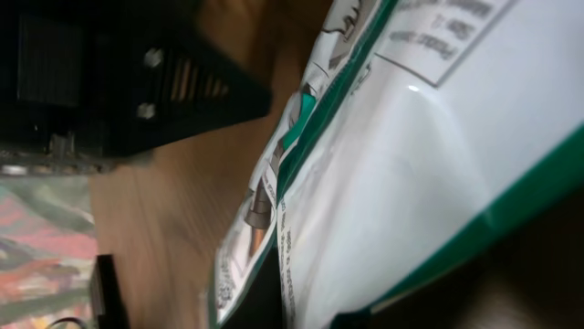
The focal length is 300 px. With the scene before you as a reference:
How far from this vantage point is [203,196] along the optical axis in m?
0.247

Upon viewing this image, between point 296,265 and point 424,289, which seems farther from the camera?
point 424,289

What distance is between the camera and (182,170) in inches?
11.20

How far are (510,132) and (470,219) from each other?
1.06 inches

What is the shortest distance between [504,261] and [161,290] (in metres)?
0.298

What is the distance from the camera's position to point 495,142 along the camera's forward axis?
8.4 centimetres

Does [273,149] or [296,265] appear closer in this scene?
[296,265]

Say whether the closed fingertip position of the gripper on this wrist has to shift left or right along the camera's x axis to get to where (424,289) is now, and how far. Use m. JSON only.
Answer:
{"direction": "right", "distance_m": 0.051}

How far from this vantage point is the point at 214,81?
0.446 ft

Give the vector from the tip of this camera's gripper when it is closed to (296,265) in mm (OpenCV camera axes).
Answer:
(2, -7, -14)

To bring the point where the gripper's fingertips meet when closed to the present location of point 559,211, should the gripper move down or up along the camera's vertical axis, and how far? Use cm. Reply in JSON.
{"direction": "up", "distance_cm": 2.1}

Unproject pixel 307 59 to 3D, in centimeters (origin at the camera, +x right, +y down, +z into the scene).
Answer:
(1.0, -6.0, 17.1)

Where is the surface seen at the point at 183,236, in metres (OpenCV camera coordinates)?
(-0.095, 0.066, 0.268)

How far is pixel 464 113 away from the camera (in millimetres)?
87

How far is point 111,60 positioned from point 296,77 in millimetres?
98

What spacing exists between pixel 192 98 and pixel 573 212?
0.462 feet

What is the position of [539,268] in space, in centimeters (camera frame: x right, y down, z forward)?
(7.4, 3.1, 8.7)

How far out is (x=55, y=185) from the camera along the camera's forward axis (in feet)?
2.329

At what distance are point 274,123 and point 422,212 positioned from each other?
0.378 ft

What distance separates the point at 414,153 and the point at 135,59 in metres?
0.107

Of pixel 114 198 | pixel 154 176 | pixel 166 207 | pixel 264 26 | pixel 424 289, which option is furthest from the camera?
pixel 114 198

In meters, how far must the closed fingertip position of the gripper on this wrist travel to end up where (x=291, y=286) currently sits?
0.025

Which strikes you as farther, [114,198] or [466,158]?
[114,198]

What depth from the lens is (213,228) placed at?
0.756ft

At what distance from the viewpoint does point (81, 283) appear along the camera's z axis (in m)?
0.881

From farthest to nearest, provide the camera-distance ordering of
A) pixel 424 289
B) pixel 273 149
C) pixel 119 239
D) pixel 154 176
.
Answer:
pixel 119 239 > pixel 154 176 > pixel 273 149 > pixel 424 289

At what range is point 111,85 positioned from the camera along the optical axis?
4.48 inches
